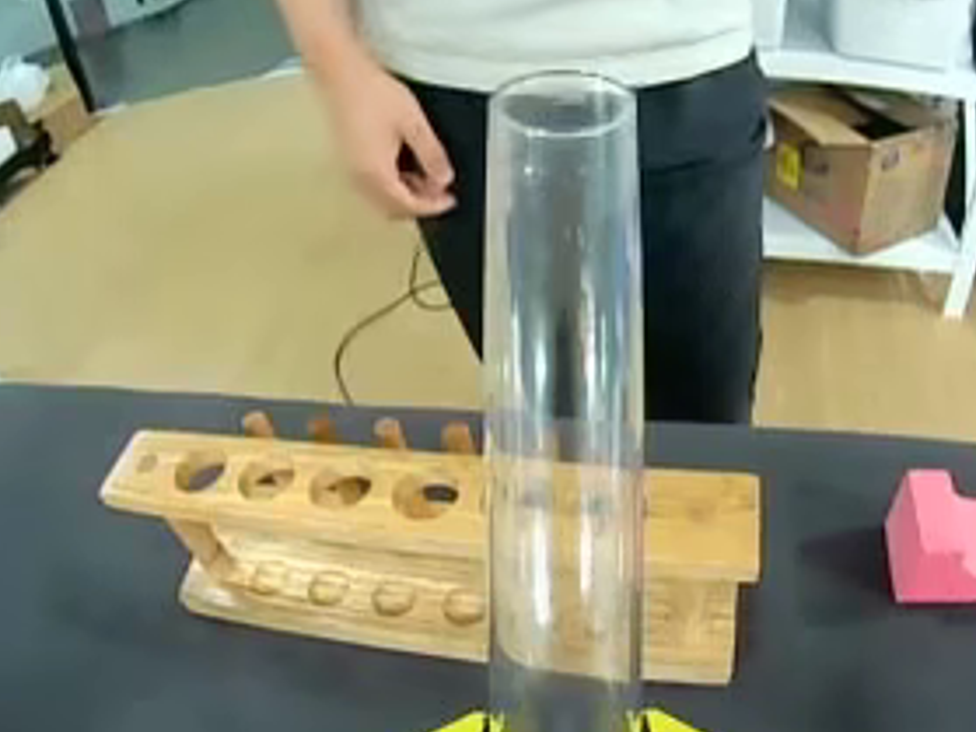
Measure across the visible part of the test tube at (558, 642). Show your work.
Real span ≈ 2.1 cm
Opposite edges: (491, 642), (638, 642)
Span in the image = 638 - 491 = 147 px
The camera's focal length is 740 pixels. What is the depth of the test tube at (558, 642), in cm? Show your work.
Distance from the camera = focal length × real span / span in the image = 740 × 2.1 / 147 = 10.6 cm
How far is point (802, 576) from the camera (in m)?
0.30
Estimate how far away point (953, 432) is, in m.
1.31
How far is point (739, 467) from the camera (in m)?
0.34
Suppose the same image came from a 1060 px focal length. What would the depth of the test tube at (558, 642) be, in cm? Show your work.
Distance from the camera = focal length × real span / span in the image = 1060 × 2.1 / 147 = 15.1 cm
